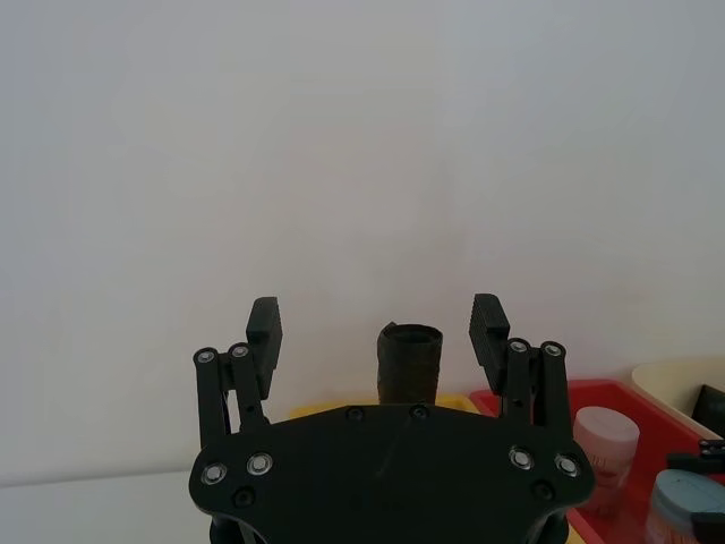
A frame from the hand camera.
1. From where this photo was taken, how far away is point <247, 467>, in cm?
Approximately 10.5 centimetres
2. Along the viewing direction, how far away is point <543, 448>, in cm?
Approximately 10.7 centimetres
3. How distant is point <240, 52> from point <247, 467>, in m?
Approximately 0.365 metres
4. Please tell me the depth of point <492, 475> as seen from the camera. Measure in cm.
Approximately 10.1 centimetres
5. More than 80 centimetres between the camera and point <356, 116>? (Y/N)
N
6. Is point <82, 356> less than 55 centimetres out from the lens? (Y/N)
Y
